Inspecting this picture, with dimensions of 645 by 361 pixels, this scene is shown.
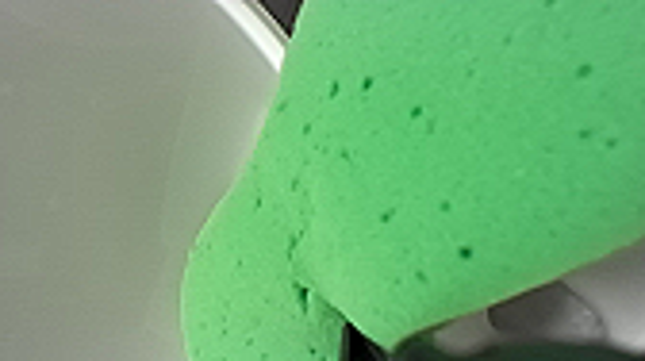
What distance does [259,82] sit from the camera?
21.1 centimetres

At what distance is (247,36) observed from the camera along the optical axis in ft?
0.658

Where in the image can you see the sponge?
(451, 167)
